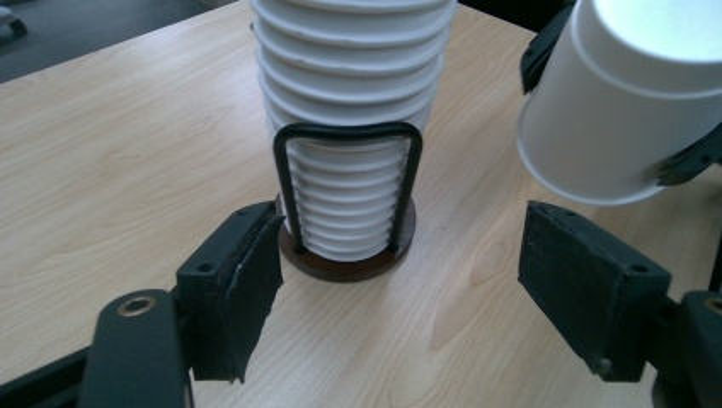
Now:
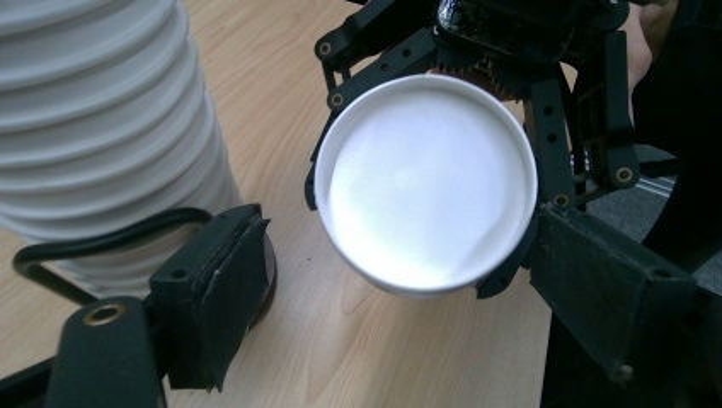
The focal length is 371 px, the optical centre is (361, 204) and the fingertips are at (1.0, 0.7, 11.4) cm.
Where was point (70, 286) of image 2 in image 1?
[287, 179]
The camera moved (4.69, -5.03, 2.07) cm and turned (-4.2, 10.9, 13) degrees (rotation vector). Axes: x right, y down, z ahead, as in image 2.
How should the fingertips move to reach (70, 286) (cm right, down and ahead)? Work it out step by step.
Match in image 1: (287, 179)
Lens distortion: small
Without the rotation = (287, 179) rotated by (4.2, -10.9, -13) degrees = (202, 176)
Shift in x = 202 - 70 = 132 px
Pixels from centre = 202 - 361 = -159 px
Depth = (focal length * move right - pixels from centre * move ahead) / shift = (371 * 4.69 - (-159) * 2.07) / 132 = (1739.99 - (-329.13)) / 132 = 2069.12 / 132 = 15.7 cm
Right of the camera: about -12.5 cm
Down from the camera: about 3.5 cm
Offset = (right, down, depth) - fingertips = (-12.5, 3.5, 15.7) - (1.0, 0.7, 11.4) = (-13.5, 2.8, 4.3) cm
Between the fingers? no
